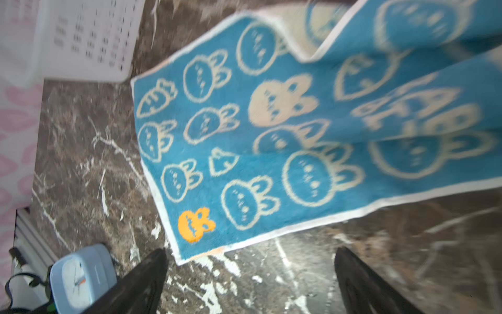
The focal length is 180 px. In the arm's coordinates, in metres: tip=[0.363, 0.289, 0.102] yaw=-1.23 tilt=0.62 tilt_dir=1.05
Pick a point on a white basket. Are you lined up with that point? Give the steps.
White basket: at (65, 39)
Going straight down, the gripper lands at: (285, 210)
Gap right in the image ~ -0.213 m
Gap up in the image ~ 0.165 m
Image right, in the arm's axes = (cos(yaw), sin(yaw)) = (cos(-1.23), sin(-1.23)) = (0.334, -0.942)
Image up, in the arm's axes = (-sin(yaw), cos(yaw)) = (0.942, 0.334)
Move = gap right * image right + gap up * image up = -0.213 * (0.334, -0.942) + 0.165 * (0.942, 0.334) = (0.084, 0.256) m
New position = tip + move = (0.363, 0.289) + (0.084, 0.256) = (0.447, 0.545) m
Distance to move = sqrt(0.084**2 + 0.256**2) = 0.269 m
Lined up (within 0.02 m)? 0.269 >= 0.02, so no
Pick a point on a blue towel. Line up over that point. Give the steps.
Blue towel: at (323, 112)
Going straight down, the gripper lands at: (285, 210)
Gap right in the image ~ 0.035 m
Gap up in the image ~ 0.086 m
Image right, in the arm's axes = (cos(yaw), sin(yaw)) = (cos(-1.23), sin(-1.23)) = (0.334, -0.942)
Image up, in the arm's axes = (-sin(yaw), cos(yaw)) = (0.942, 0.334)
Move = gap right * image right + gap up * image up = 0.035 * (0.334, -0.942) + 0.086 * (0.942, 0.334) = (0.093, -0.004) m
New position = tip + move = (0.363, 0.289) + (0.093, -0.004) = (0.456, 0.285) m
Distance to move = sqrt(0.093**2 + (-0.004)**2) = 0.093 m
Lined up to begin with (within 0.02 m)? 0.093 >= 0.02, so no
